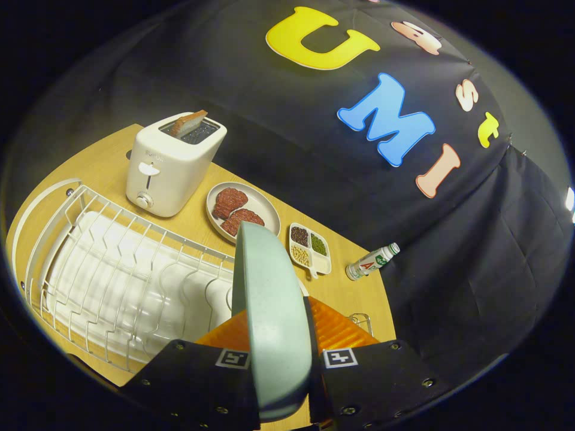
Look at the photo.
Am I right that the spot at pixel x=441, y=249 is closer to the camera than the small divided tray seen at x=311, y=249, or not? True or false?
false
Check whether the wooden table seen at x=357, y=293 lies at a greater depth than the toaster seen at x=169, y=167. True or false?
true
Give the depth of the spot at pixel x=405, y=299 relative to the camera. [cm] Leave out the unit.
87.3
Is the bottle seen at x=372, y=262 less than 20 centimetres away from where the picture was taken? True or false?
false
